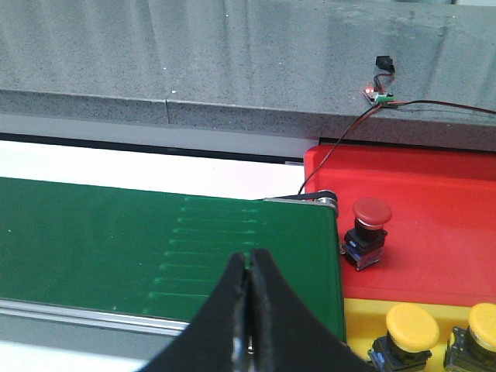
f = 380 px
required jaw opening for the red button (cm) = 3.6
the red button depth value (cm) = 38.4
sensor-to-green conveyor belt distance (cm) = 35.5
the yellow tray at (x=366, y=314) camera range (cm) = 34.9
